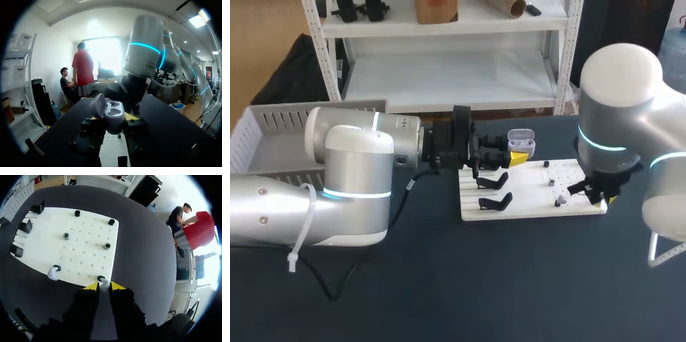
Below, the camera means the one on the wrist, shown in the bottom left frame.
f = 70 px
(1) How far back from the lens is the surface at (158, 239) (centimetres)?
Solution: 22.0
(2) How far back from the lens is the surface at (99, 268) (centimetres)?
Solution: 13.4
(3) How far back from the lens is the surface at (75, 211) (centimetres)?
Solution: 12.9
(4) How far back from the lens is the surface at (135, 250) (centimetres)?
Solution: 17.3
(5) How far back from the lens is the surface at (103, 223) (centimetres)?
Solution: 15.6
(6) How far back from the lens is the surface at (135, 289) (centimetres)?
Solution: 15.3
